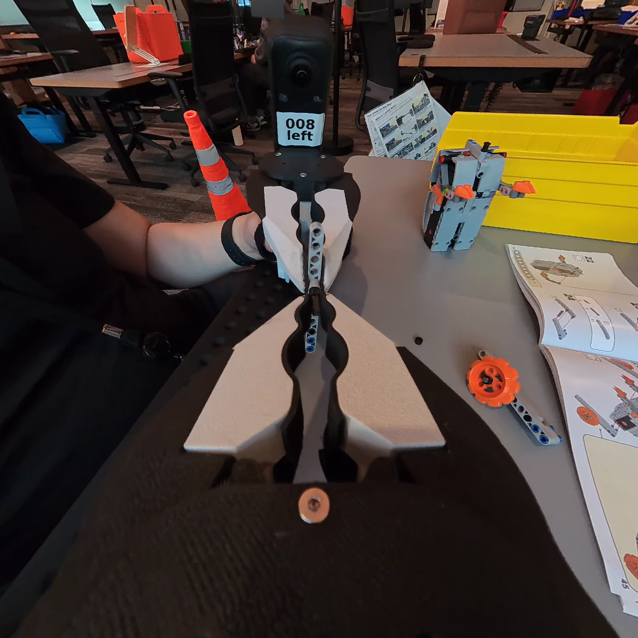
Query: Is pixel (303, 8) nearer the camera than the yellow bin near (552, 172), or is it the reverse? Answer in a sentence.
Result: The yellow bin near (552, 172) is closer.
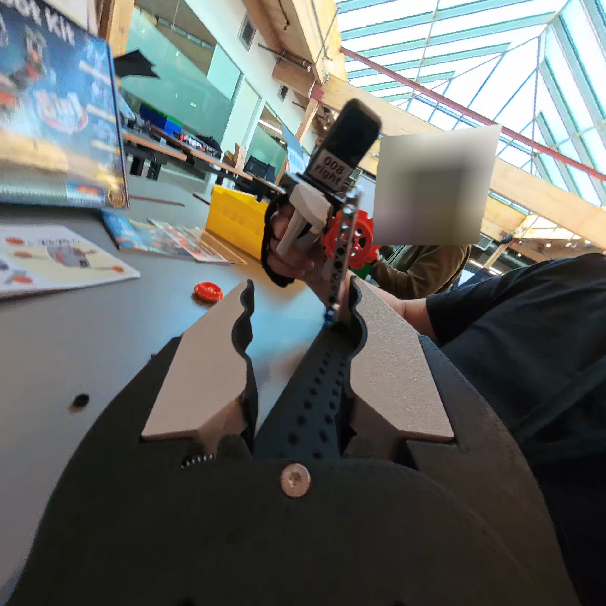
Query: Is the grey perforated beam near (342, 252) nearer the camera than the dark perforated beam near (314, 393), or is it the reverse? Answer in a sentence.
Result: The grey perforated beam is closer.
